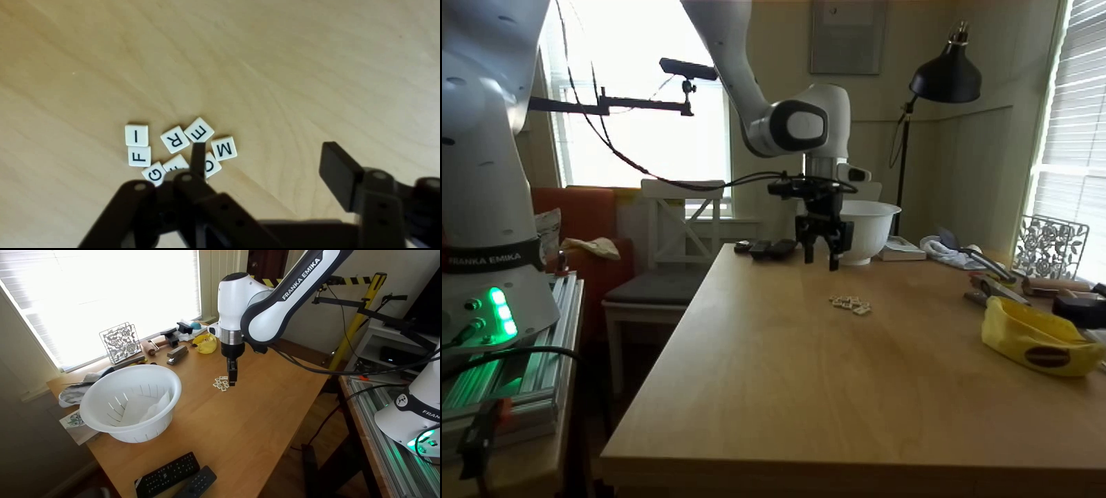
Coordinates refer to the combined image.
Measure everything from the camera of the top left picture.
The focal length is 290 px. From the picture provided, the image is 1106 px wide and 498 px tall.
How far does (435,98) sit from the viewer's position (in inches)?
9.20

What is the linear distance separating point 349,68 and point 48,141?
0.26 metres

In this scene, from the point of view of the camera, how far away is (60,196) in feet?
0.86

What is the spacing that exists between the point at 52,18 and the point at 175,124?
0.12m

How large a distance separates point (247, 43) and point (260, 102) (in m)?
0.05

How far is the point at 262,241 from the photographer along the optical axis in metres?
0.08

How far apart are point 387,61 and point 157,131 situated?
0.19 m

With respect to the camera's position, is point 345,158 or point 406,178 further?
point 406,178

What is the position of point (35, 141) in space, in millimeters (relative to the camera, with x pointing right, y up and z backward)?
(-159, -15, -244)

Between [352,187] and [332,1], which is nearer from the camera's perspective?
[352,187]

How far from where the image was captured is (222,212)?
92 mm

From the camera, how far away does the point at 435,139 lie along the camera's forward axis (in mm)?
245

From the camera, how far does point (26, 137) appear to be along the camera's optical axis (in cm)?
24.3

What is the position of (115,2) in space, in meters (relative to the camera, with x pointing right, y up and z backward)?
(-0.078, 0.090, -0.211)

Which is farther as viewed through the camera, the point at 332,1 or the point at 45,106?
the point at 45,106

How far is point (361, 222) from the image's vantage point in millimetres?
89

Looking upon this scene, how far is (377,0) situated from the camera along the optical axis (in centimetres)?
21.2
